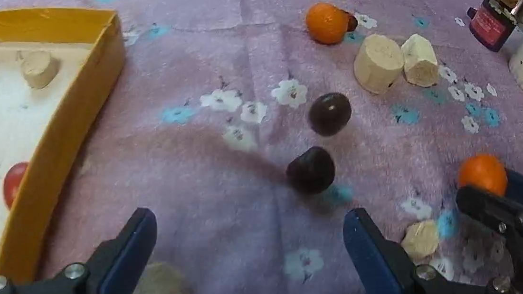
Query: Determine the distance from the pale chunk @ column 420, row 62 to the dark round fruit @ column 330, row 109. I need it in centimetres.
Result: ~10.1 cm
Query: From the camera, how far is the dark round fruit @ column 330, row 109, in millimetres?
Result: ~170 mm
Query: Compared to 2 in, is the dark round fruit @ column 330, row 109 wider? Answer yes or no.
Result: no
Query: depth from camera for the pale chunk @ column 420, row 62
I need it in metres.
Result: ~0.199 m
